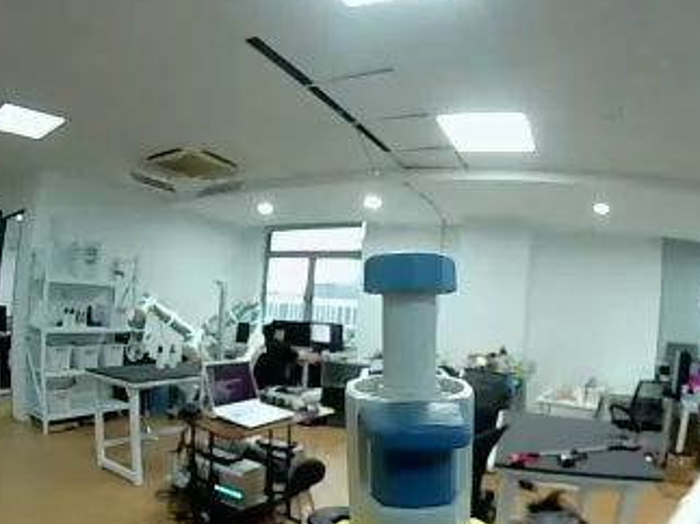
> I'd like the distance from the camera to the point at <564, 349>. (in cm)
Around 459.8 centimetres
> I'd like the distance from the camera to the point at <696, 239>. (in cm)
Around 407.2 centimetres
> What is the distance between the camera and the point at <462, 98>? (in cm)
Around 265.6 centimetres
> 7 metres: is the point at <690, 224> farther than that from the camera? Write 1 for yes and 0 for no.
0
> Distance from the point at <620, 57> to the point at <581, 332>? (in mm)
Around 3501 millimetres
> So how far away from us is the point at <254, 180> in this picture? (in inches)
Around 184.3 inches
